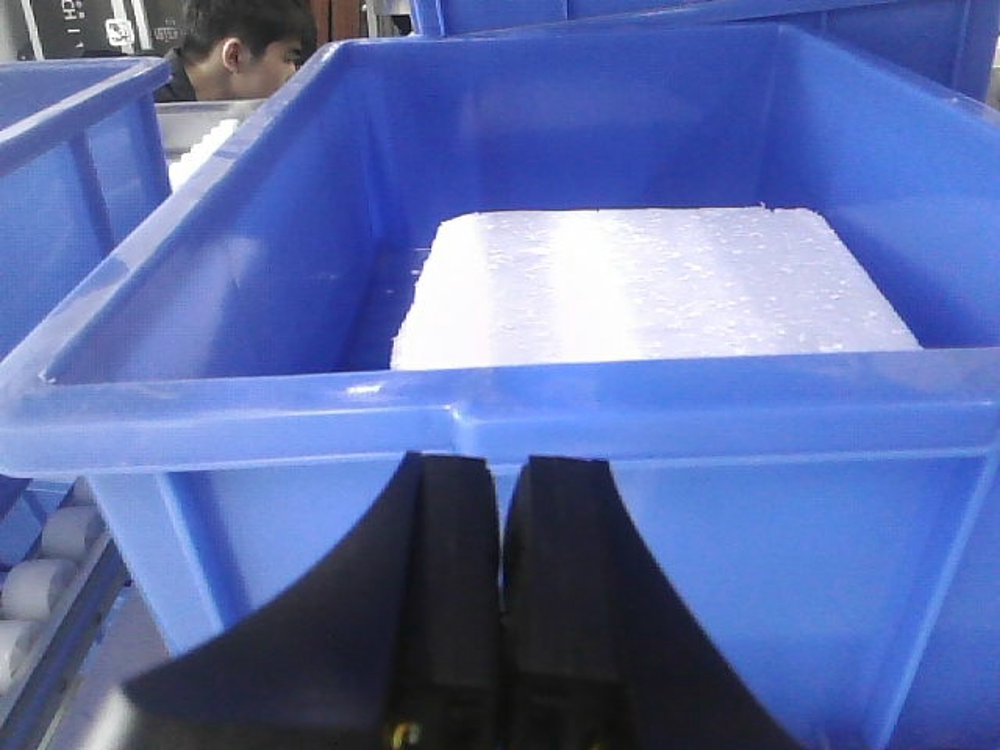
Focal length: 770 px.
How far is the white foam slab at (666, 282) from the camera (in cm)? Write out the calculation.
Actual span ≈ 23.7 cm
Opposite edges: (414, 293), (867, 274)
Apparent span = sqrt((867 - 414)^2 + (293 - 274)^2) = 453 px
Depth = focal length * actual span / apparent span = 770 * 23.7 / 453 = 40.3 cm
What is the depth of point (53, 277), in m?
0.450
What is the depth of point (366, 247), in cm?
58.0
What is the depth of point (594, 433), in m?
0.163
